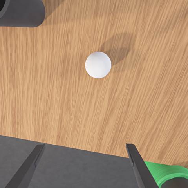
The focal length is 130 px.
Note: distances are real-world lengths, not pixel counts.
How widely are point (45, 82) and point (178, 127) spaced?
27.1 centimetres

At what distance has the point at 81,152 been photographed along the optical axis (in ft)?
4.592

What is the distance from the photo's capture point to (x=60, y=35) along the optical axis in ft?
0.674

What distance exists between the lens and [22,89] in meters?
0.238

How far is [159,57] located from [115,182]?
1.747 metres

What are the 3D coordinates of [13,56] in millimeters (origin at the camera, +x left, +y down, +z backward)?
(136, -64, -217)

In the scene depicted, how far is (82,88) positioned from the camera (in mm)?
236

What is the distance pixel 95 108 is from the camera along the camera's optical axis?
0.251m

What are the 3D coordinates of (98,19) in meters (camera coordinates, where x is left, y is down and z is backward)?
(-0.006, -0.113, -0.197)

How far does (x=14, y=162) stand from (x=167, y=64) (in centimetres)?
181.2

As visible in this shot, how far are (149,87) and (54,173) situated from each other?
1680 millimetres

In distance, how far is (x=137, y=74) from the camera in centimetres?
22.7

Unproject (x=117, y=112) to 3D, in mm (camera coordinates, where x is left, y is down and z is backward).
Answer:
(-45, 36, -254)

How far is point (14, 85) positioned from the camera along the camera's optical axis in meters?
0.235

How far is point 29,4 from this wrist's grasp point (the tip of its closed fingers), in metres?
0.161

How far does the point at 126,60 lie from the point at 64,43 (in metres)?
0.106

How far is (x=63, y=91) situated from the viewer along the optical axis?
0.239 metres

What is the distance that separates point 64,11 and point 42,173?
1785mm

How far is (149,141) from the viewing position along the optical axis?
0.277 meters
